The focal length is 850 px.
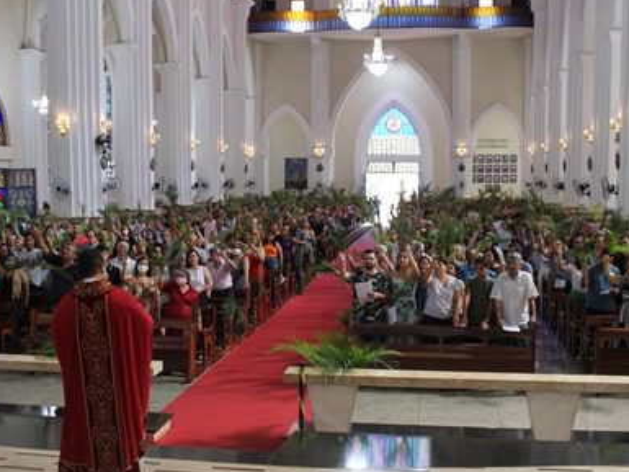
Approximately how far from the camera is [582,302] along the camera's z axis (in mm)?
10547

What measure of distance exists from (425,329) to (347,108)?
32.1 metres

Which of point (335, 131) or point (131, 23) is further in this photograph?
point (335, 131)

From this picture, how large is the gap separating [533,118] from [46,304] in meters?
28.2

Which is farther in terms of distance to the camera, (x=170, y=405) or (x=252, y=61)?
(x=252, y=61)

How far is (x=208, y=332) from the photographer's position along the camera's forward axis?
9935 mm

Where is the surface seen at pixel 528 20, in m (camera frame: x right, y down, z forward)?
(8.60, -8.67, 34.86)

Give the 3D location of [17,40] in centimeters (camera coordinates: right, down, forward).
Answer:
(-928, -612, 2656)

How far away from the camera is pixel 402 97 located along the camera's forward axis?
39.7 meters

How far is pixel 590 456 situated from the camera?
19.4 ft

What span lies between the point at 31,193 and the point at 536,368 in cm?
1658

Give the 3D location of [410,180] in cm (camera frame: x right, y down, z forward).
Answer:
(448, -258, 4004)

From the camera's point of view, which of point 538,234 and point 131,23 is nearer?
point 538,234

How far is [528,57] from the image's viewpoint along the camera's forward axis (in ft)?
122

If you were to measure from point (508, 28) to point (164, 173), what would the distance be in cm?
1644

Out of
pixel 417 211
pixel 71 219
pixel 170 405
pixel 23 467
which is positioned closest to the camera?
pixel 23 467

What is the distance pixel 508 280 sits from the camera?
29.8 ft

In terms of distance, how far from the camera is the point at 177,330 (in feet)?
33.2

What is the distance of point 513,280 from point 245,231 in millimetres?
6980

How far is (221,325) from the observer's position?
432 inches

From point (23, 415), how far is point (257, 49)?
32.6 meters

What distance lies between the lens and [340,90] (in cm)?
3797

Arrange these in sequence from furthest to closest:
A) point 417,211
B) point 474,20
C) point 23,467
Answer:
1. point 474,20
2. point 417,211
3. point 23,467
